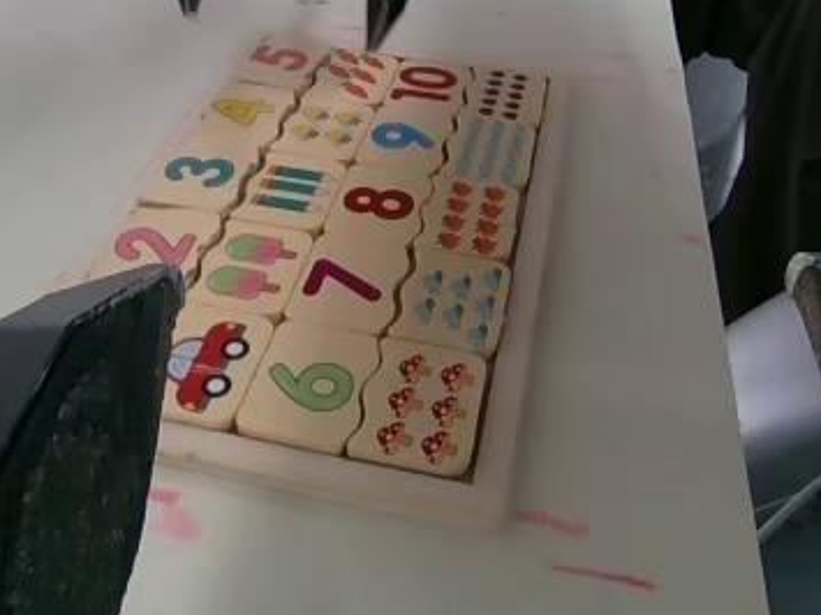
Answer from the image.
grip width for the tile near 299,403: 26 mm
